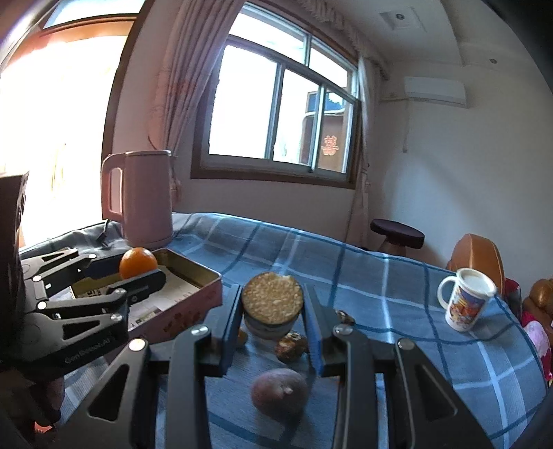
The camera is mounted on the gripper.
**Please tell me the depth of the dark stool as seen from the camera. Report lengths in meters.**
1.77 m

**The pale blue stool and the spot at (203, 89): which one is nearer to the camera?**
I can't answer that: there isn't a pale blue stool in the photo.

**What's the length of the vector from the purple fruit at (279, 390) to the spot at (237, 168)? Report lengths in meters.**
1.41 m

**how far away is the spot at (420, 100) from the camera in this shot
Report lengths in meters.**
1.63 m

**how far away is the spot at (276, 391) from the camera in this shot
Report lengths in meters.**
0.14 m

